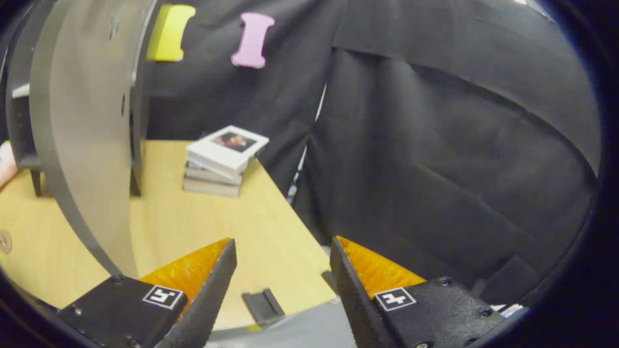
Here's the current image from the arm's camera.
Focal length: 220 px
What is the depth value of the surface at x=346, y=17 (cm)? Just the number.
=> 91.3
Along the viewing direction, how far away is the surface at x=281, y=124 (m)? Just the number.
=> 1.136
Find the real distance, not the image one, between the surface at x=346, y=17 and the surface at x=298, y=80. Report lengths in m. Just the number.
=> 0.525
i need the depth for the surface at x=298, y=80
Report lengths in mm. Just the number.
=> 1050
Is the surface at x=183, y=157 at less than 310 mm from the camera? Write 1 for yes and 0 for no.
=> 0
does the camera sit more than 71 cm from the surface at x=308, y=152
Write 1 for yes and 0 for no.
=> 1
